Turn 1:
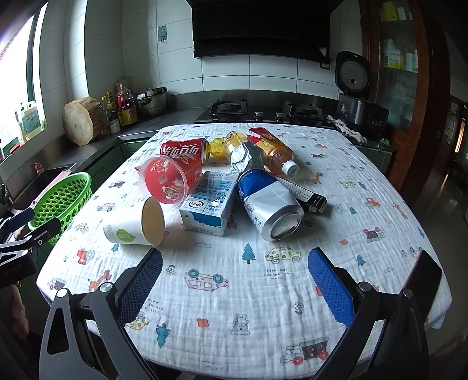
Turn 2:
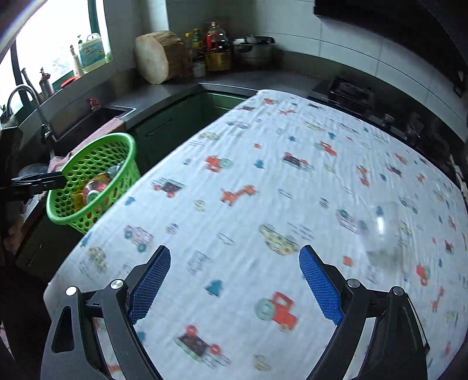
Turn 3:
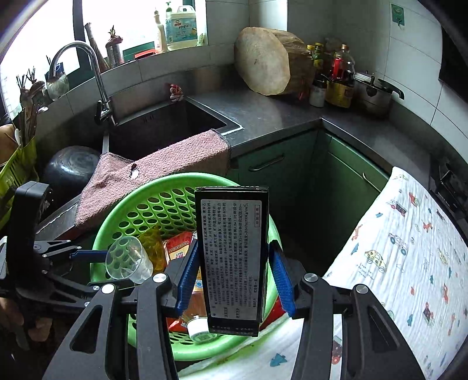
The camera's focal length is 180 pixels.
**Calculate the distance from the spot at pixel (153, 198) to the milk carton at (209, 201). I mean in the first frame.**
8.4 cm

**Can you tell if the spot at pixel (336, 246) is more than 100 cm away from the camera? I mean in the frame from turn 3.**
no

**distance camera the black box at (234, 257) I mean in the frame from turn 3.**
10.5 cm

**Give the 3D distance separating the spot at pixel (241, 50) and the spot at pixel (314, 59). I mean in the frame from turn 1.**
48.2 cm

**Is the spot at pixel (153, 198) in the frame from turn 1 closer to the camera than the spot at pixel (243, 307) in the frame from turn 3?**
no

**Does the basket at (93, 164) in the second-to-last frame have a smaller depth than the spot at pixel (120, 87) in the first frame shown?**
yes

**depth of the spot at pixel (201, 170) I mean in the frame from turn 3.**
37.4 cm

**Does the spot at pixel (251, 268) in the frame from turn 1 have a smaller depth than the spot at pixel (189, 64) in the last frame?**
yes

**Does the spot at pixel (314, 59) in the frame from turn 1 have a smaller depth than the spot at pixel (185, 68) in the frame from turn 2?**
no

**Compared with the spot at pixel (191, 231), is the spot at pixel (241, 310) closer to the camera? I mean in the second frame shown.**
yes

